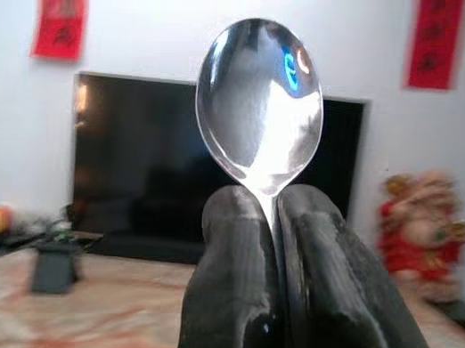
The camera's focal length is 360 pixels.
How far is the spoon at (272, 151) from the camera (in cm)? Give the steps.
True size ≈ 3.1 cm
Opposite edges: (209, 148), (314, 153)
Size in pixels = sqrt((314 - 209)^2 + (153 - 148)^2) = 105 px
Distance = focal length * true size / size in pixels = 360 * 3.1 / 105 = 10.6 cm
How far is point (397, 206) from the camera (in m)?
1.063
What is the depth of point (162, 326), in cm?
54.4
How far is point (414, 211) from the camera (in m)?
1.026
